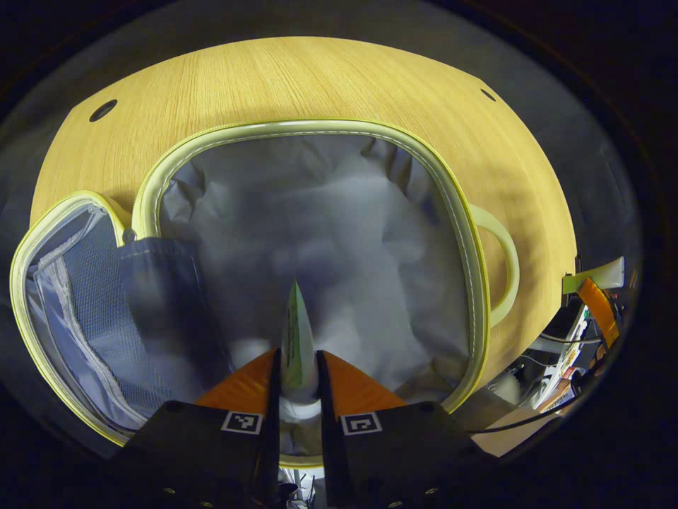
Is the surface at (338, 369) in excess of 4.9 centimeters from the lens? Yes.
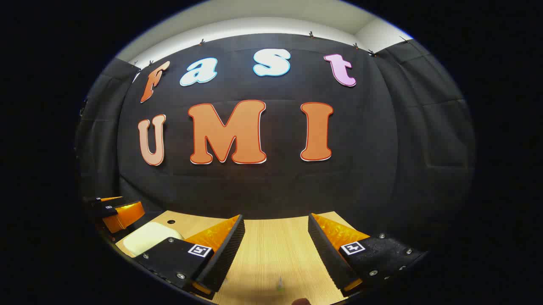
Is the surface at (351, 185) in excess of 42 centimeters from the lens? Yes.
